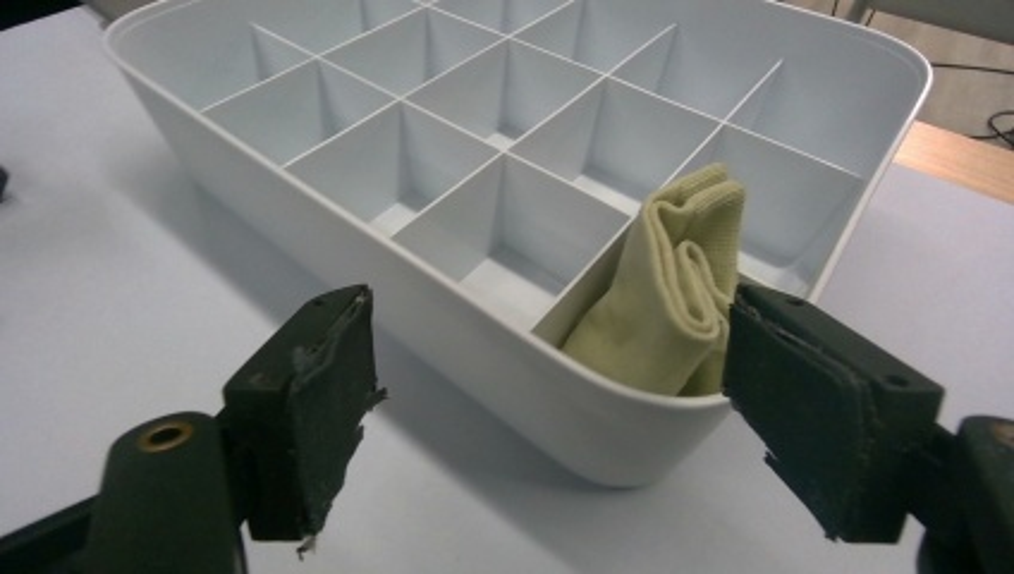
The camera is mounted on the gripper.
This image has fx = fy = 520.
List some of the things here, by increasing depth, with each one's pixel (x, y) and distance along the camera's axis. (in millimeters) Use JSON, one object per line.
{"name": "folded green cloth", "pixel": [661, 324], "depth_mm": 132}
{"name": "white compartment organizer box", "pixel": [484, 166], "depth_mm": 206}

